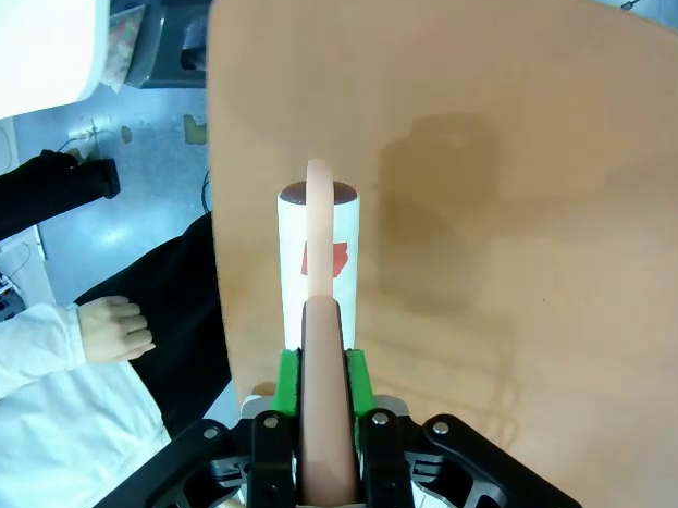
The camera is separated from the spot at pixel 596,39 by 16.5 centimeters.
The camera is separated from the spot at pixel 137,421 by 47.9 centimeters.
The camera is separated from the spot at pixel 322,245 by 15.1 centimeters.
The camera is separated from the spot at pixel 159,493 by 7.6 centimeters.
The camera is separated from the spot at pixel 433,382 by 33.1 centimeters.
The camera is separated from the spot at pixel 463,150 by 23.4 centimeters.
